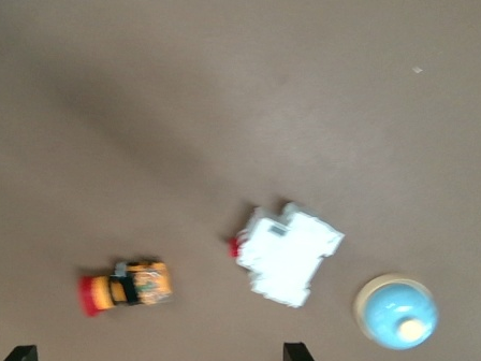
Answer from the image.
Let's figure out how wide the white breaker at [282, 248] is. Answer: 6.7 centimetres
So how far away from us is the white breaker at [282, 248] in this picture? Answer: 33.9 centimetres
